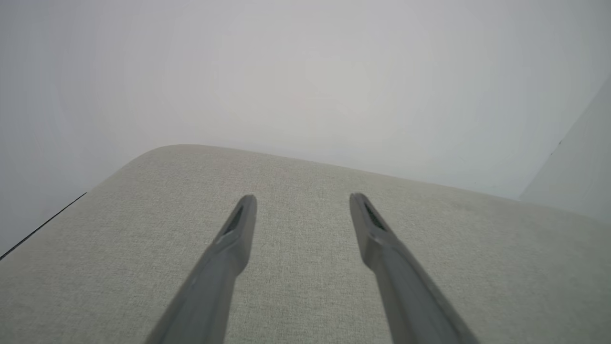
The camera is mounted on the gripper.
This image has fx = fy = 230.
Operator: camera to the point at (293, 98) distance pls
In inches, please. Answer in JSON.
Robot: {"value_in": 20.2}
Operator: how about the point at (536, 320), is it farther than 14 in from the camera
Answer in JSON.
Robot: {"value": false}
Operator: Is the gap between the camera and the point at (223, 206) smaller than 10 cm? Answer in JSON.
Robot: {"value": false}
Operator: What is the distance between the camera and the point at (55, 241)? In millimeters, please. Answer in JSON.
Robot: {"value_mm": 218}
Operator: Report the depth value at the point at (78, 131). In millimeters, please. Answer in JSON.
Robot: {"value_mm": 506}
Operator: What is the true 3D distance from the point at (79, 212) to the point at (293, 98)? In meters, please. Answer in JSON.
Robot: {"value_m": 0.401}
